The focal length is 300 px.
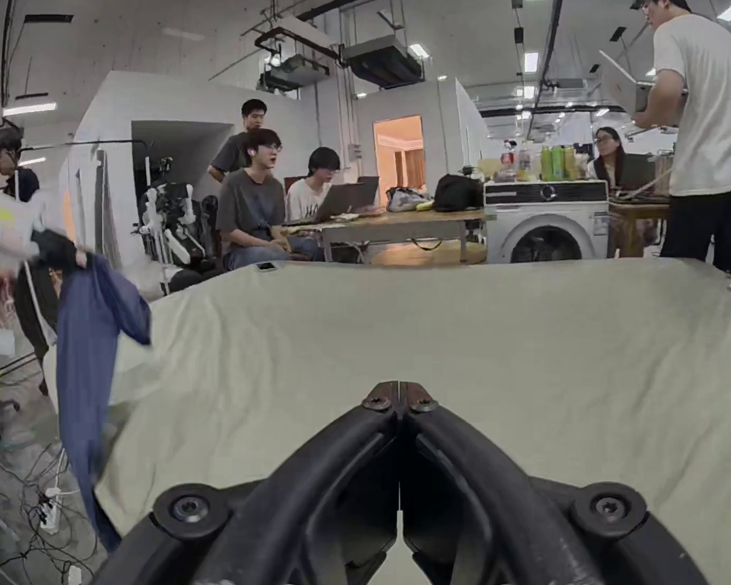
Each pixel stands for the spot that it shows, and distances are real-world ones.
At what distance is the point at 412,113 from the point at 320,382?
6.45 meters

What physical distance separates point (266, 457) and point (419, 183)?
667.3 centimetres

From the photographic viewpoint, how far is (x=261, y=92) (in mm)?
4750

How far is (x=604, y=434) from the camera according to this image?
26.3 centimetres

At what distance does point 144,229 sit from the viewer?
2.76m

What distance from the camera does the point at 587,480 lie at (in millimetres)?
219

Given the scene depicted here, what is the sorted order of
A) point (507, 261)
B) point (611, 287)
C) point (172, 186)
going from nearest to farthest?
1. point (611, 287)
2. point (507, 261)
3. point (172, 186)

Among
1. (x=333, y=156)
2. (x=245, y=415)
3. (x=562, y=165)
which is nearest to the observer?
(x=245, y=415)

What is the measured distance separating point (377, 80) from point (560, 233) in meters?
5.57

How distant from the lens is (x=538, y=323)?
553 mm

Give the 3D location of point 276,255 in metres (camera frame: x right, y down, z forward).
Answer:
(-0.513, -0.206, 1.687)

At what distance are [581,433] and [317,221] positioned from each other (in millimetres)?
1309

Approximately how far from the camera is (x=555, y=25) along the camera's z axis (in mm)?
3042

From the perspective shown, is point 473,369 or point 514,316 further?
point 514,316

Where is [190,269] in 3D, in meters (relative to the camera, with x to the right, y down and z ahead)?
(-1.800, -0.181, 2.792)

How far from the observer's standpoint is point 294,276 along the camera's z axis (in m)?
1.16

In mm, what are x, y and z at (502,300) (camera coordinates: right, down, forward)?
(340, 26, 706)

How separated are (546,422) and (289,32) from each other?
16.911ft

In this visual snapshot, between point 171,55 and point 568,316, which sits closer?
point 568,316

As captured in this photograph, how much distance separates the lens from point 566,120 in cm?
587.0

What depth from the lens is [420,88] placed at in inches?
207.70

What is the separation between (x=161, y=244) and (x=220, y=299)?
265.1 centimetres

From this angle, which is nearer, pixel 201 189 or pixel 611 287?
pixel 611 287
